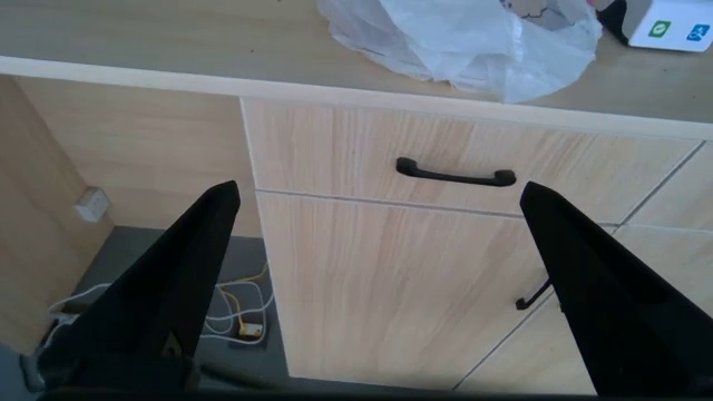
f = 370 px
**Locate any drawer with one point.**
(333, 145)

**Which one is more in the foreground, pixel (153, 330) or pixel (439, 252)?**
pixel (153, 330)

**What distance separates pixel (650, 175) from the camera, in cm?**
39.7

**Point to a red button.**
Not in frame

